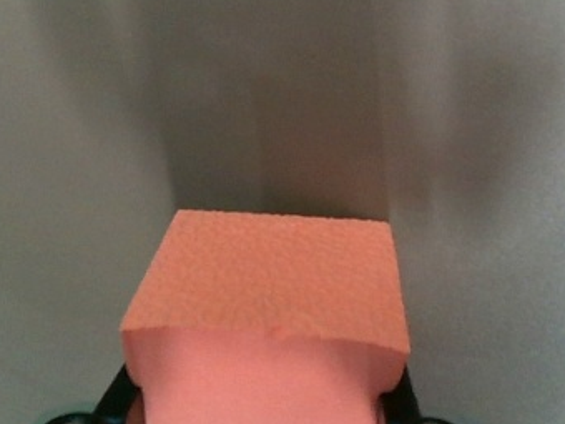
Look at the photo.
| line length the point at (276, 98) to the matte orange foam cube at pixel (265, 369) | 8 cm |
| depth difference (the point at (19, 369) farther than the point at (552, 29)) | 12 cm |
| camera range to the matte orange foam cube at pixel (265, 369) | 13 cm |
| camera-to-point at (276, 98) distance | 17 cm |
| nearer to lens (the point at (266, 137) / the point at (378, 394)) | The point at (378, 394) |
